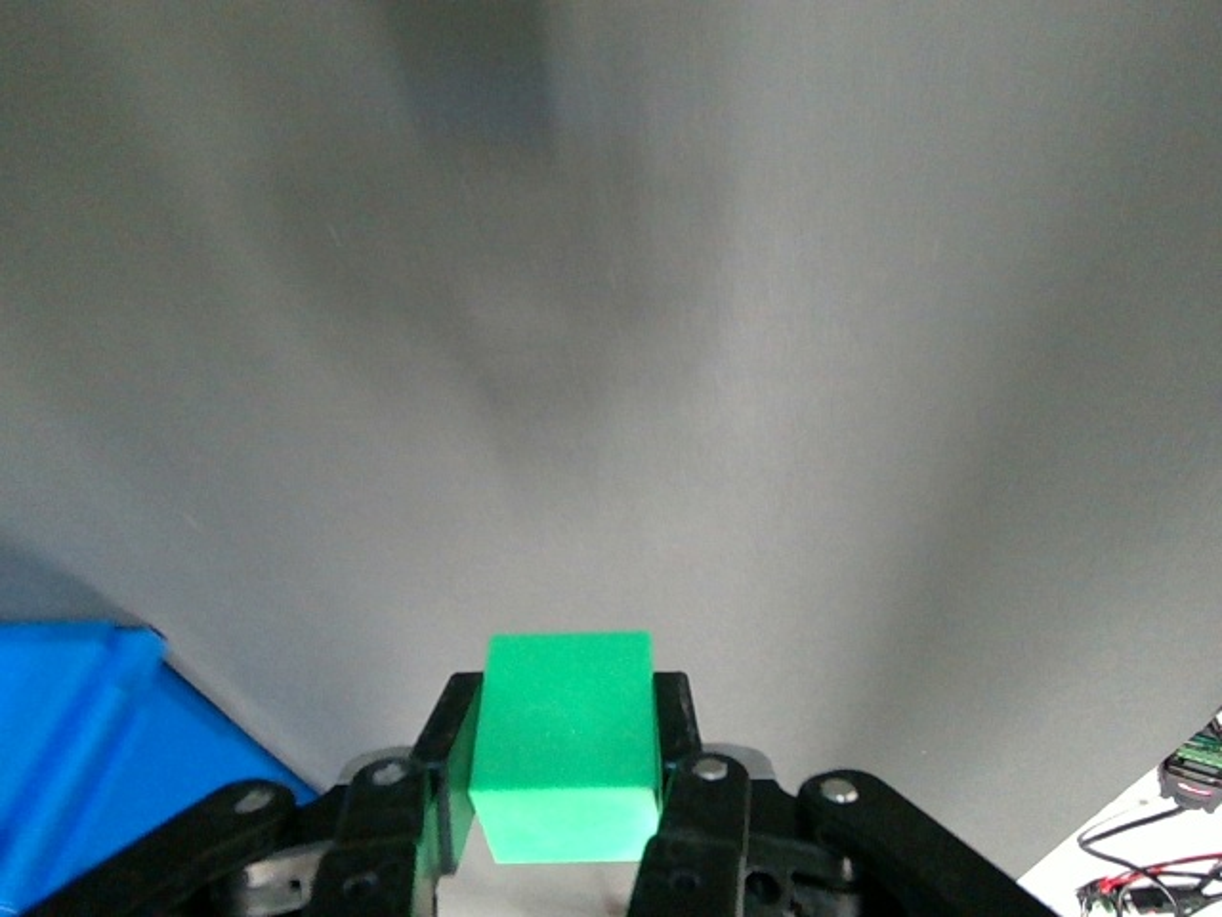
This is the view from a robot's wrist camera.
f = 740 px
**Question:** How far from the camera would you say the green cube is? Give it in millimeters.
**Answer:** 129

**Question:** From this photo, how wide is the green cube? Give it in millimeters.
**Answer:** 33

